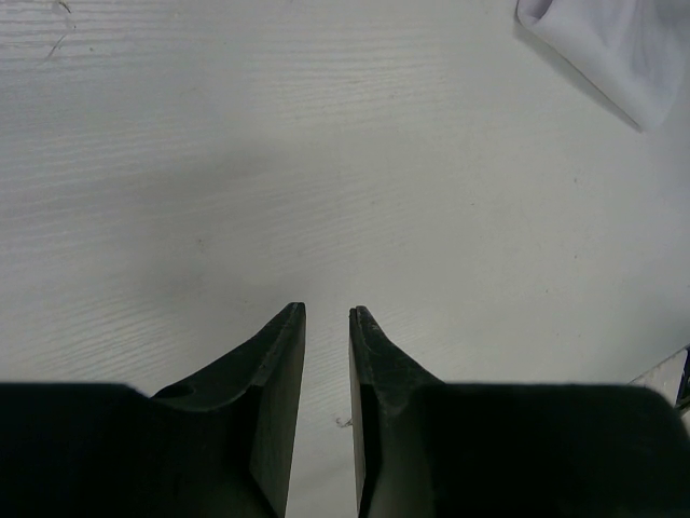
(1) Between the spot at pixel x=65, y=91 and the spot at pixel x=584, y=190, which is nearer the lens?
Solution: The spot at pixel x=65, y=91
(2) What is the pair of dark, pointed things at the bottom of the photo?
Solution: The gripper's fingers
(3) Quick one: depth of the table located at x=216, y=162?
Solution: 198 millimeters
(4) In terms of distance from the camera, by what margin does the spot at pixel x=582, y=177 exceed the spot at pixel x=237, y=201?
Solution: 119 millimeters
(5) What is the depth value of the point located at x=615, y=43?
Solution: 284 millimeters
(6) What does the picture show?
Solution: It shows a dark two-fingered gripper over a mostly bare, pale surface, with the edge of a white cloth at the top right.
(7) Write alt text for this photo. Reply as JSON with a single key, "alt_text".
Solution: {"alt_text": "Two dark gripper fingers above a pale surface, with part of a white cloth in the top right corner"}
